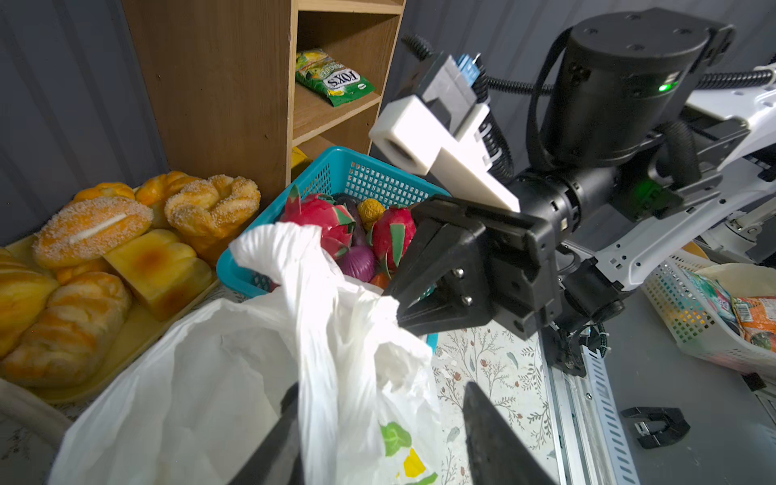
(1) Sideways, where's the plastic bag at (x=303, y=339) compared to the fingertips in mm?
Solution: left: 27
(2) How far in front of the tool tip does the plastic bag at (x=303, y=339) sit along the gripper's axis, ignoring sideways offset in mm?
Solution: 7
